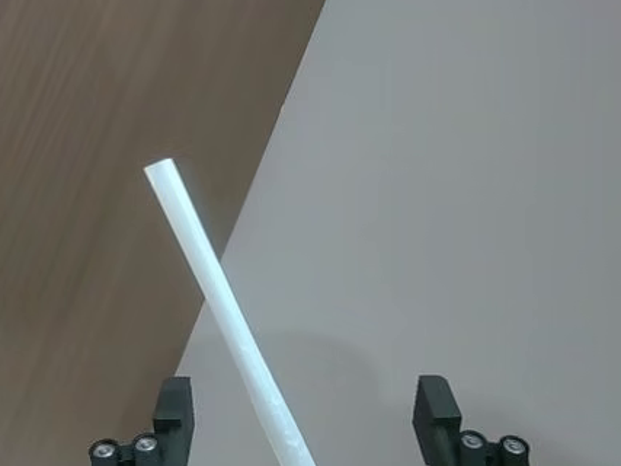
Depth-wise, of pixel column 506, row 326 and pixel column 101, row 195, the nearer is pixel column 101, row 195.
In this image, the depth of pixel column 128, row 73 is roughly 446 mm.
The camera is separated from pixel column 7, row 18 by 332 mm.
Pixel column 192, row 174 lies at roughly 582 mm from the camera.
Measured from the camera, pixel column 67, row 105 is 399 mm away.
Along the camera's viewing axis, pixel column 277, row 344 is 659 mm out.
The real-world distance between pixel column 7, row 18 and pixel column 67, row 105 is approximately 76 mm.
